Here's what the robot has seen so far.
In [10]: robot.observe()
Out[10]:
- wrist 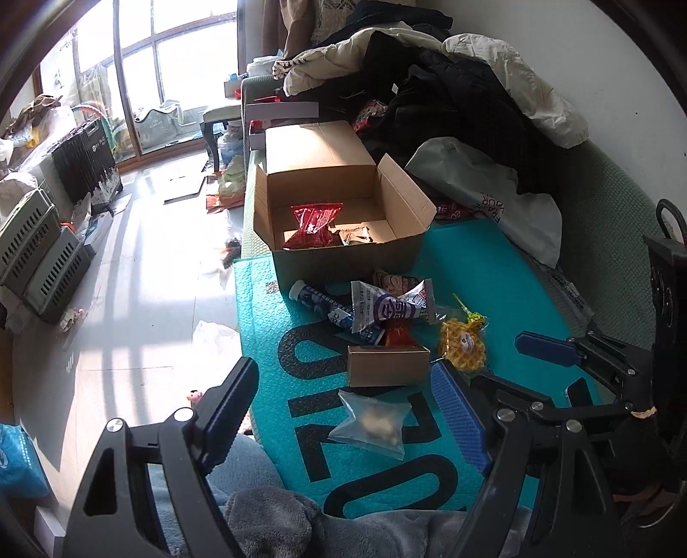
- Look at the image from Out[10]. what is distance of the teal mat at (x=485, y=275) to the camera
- 0.456 meters.
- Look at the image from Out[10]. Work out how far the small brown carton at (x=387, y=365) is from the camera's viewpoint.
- 0.300 meters.
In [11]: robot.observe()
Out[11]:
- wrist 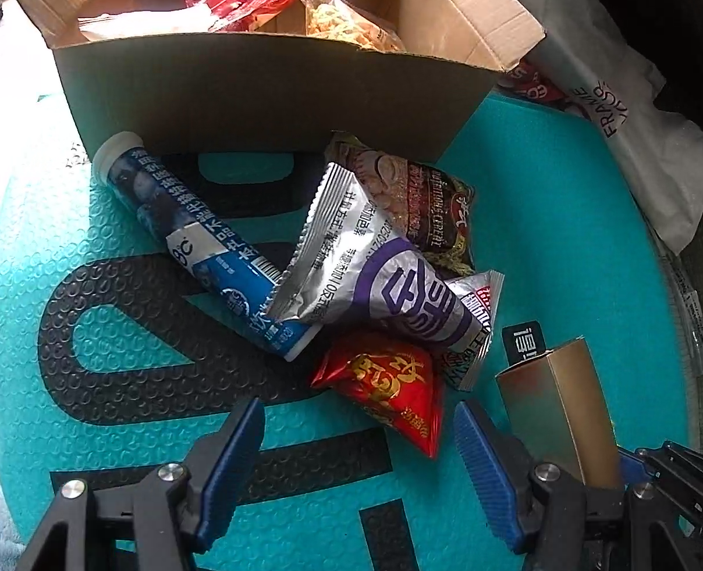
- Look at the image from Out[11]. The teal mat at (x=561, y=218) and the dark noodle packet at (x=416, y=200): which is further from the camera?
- The teal mat.
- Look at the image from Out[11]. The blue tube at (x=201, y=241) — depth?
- 0.141 meters.
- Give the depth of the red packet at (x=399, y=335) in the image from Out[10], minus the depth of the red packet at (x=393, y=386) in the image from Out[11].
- 0.200 meters.
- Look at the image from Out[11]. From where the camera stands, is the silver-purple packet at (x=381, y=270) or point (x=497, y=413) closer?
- The silver-purple packet at (x=381, y=270).
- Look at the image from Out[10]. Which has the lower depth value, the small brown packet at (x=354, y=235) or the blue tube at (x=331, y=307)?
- The blue tube.
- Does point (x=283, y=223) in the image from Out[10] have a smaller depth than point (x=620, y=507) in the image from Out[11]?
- No.
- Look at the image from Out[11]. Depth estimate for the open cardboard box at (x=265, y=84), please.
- 0.145 meters.
